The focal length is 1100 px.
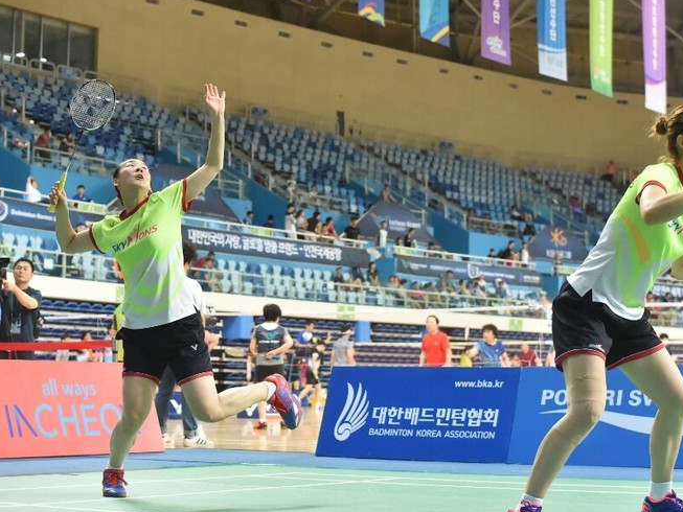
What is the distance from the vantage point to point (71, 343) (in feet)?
34.7

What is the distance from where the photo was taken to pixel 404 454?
10.2m

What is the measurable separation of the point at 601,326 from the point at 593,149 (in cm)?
4192

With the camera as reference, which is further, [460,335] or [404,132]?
[404,132]

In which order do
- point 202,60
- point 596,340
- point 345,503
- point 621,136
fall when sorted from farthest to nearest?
point 621,136 > point 202,60 > point 345,503 > point 596,340

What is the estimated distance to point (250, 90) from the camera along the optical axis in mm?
36851

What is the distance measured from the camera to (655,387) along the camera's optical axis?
4.77 meters

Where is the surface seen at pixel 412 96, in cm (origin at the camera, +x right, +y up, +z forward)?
(266, 597, 4100)

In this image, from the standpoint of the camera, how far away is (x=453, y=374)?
33.4ft

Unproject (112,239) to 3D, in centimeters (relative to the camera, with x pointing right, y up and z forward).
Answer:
(-133, 9, 638)

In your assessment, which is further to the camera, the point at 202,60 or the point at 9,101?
the point at 202,60

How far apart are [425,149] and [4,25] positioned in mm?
15823

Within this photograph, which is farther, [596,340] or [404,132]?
[404,132]

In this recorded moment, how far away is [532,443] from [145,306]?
4577 millimetres

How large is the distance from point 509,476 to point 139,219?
367 cm

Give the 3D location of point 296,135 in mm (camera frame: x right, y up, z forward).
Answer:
(-1479, 3974, 36079)

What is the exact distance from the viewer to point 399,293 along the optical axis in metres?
28.4

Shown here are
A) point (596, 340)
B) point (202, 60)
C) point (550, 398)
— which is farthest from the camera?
point (202, 60)

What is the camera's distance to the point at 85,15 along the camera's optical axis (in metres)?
32.8

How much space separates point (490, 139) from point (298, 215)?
15.1 m

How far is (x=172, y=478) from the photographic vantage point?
26.2ft

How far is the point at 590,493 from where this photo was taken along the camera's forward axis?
272 inches

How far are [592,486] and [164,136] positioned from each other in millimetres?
25735
